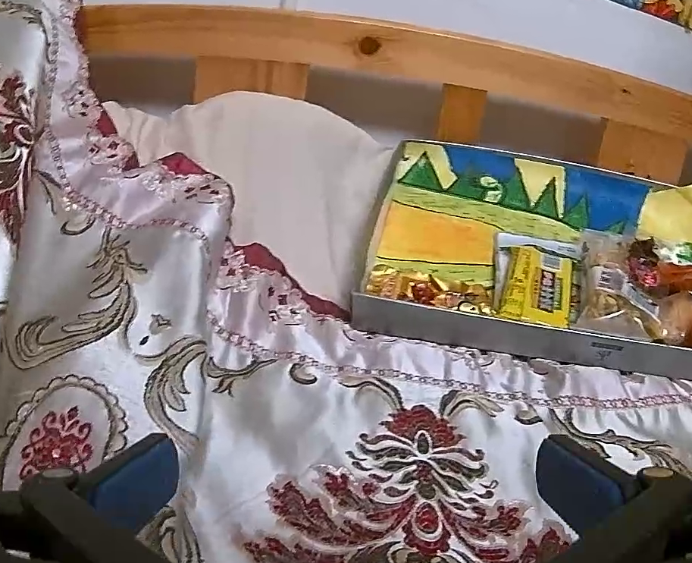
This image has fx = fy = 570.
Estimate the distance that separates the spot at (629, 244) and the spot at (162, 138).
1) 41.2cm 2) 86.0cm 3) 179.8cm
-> 1
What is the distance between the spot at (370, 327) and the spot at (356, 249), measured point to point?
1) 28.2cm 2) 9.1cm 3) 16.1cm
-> 2
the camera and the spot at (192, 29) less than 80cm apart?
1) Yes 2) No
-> 1
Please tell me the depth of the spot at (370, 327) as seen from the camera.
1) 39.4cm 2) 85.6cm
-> 1
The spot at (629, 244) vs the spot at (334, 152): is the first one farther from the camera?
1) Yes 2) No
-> 2
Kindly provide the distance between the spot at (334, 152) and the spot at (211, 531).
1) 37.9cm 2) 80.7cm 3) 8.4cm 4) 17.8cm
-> 1
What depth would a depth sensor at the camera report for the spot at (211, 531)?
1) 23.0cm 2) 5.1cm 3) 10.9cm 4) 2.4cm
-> 1
